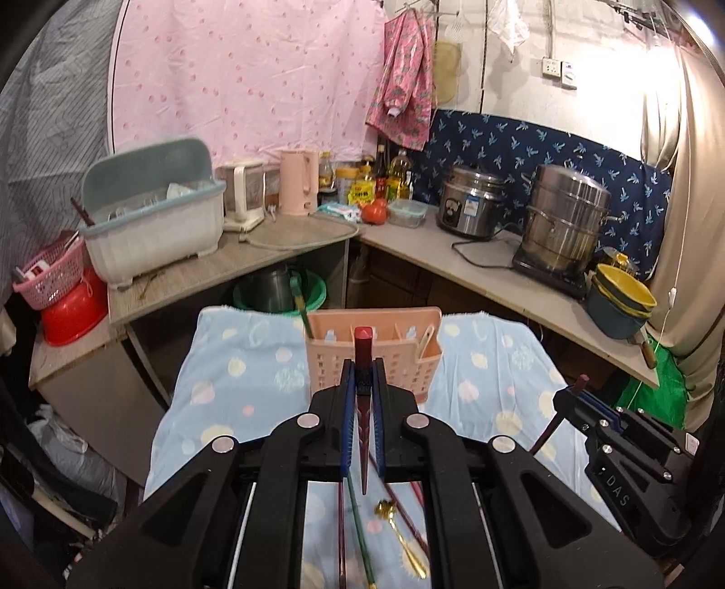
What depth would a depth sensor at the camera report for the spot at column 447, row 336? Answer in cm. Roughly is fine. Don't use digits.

Fifty-four centimetres.

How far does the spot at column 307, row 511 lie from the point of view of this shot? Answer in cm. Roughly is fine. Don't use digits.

Twenty-six centimetres.

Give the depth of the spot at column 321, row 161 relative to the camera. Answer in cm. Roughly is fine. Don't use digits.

One hundred thirteen centimetres.

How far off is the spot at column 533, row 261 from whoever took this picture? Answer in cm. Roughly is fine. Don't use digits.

Seventy-eight centimetres.

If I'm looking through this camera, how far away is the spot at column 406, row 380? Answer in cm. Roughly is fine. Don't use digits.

Thirty-eight centimetres.

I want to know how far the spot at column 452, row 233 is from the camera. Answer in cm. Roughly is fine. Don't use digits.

One hundred four centimetres.

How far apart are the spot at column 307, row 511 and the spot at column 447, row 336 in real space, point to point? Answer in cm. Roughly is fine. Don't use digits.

Forty-one centimetres.

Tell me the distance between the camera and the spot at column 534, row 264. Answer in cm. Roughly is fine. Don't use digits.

Seventy-eight centimetres.

